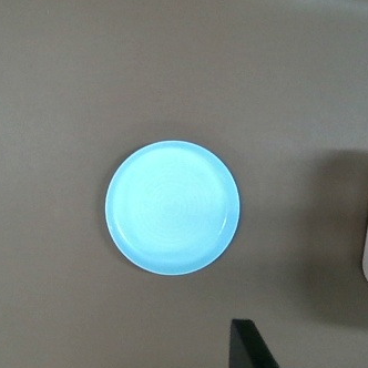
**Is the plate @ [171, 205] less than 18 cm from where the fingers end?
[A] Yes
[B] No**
[B] No

